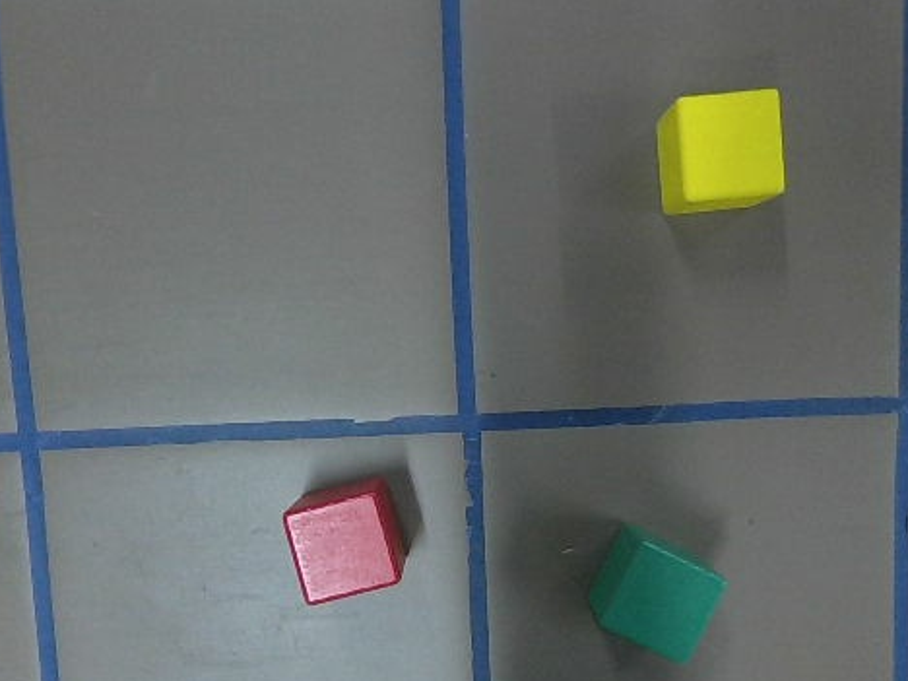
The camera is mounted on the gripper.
Cutting the photo along a vertical line between the yellow block seen at (x=722, y=148) and the red block seen at (x=342, y=530), which half, left or right, would the red block seen at (x=342, y=530) end up in?
=> Left.
With zero at the image's left edge, would a horizontal ruler reading at the red block seen at (x=342, y=530) exceed one at the yellow block seen at (x=722, y=148)?
=> No.
